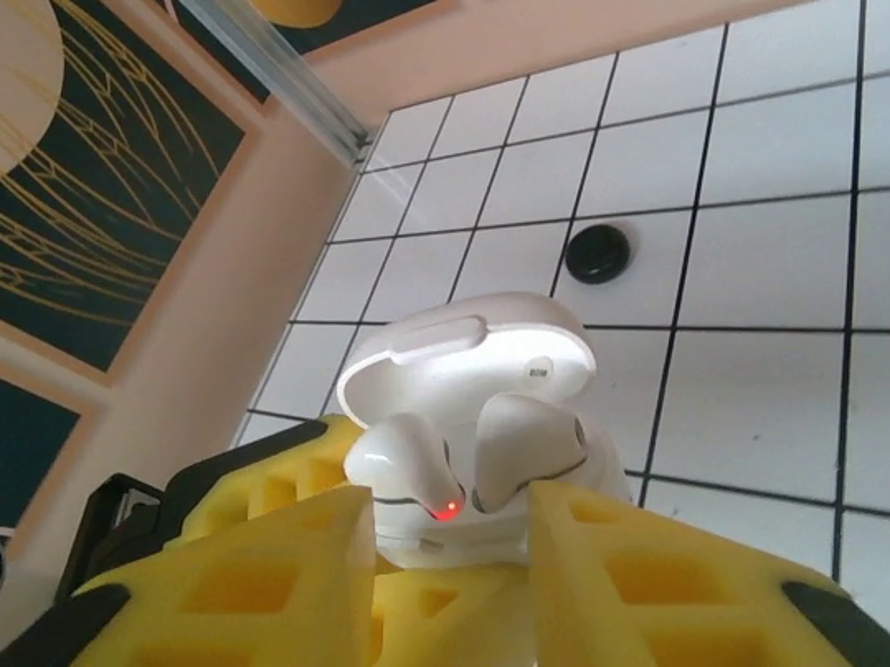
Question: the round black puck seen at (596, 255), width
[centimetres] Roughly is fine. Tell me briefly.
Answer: About 5 centimetres across.

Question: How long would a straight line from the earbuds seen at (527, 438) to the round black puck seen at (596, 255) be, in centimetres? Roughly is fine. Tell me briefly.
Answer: I'd say 40 centimetres.

